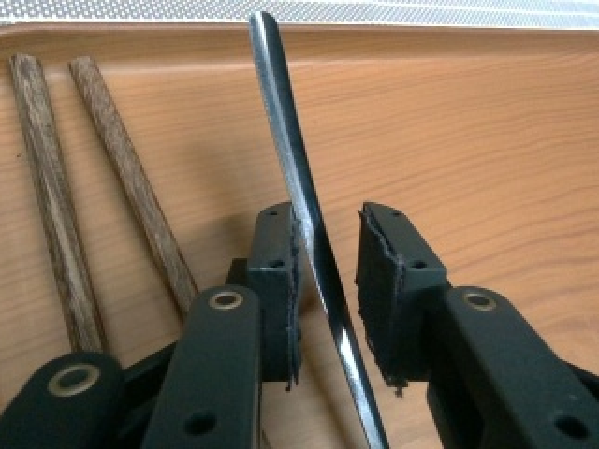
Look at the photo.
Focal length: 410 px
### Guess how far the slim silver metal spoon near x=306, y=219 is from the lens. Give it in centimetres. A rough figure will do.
9 cm

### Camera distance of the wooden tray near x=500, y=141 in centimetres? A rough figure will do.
18 cm

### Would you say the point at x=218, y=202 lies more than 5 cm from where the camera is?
yes

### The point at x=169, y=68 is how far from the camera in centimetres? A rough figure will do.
13 cm

